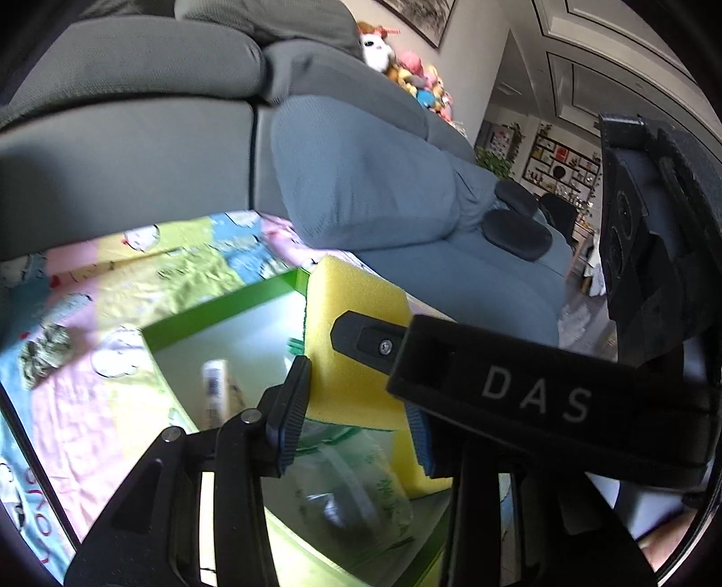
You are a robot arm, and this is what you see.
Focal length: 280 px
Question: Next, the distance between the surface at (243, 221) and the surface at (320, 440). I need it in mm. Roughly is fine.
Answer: 510 millimeters

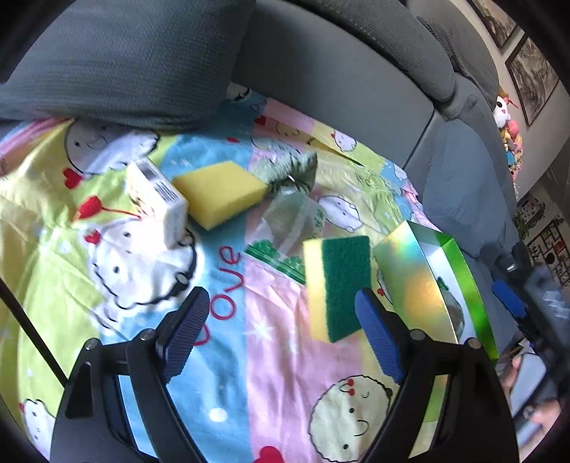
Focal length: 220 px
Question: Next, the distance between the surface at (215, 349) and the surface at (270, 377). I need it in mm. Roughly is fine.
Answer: 49 millimeters

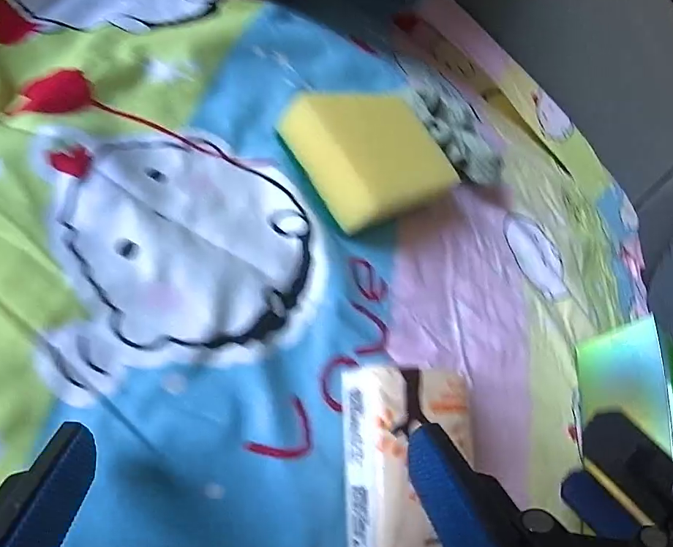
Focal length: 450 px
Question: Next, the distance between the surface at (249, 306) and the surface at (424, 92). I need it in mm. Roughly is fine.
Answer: 199 millimeters

